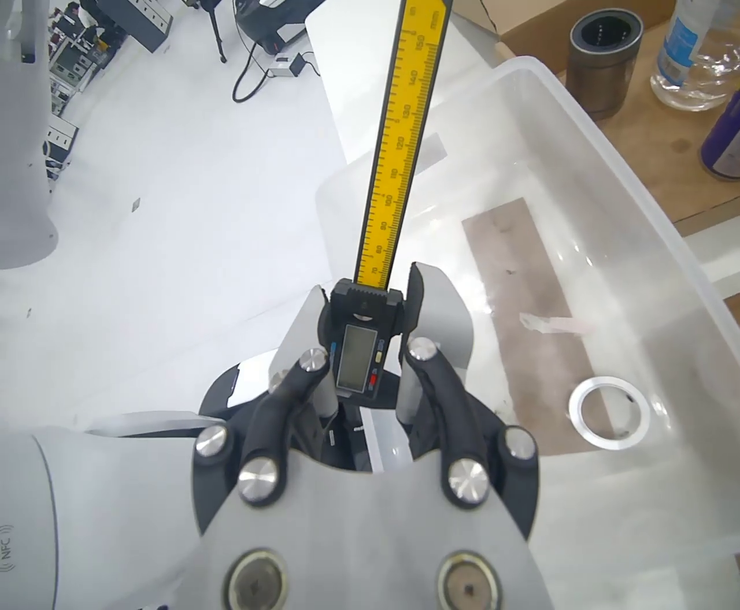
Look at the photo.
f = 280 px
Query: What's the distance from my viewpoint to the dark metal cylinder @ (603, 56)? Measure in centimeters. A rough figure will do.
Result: 18
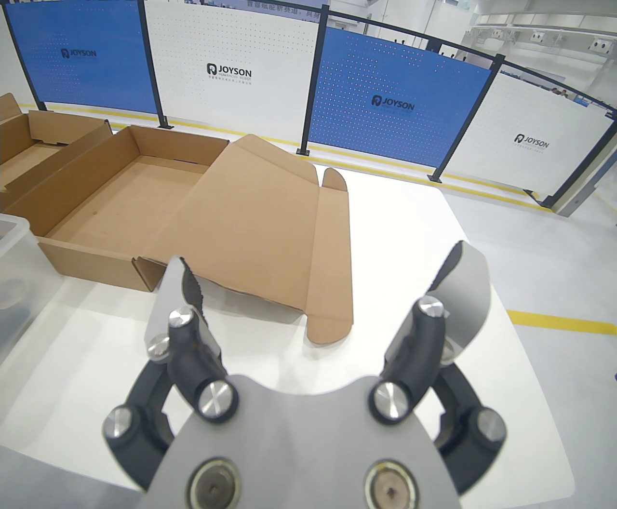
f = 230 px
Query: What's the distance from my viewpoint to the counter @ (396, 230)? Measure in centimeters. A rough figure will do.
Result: 46
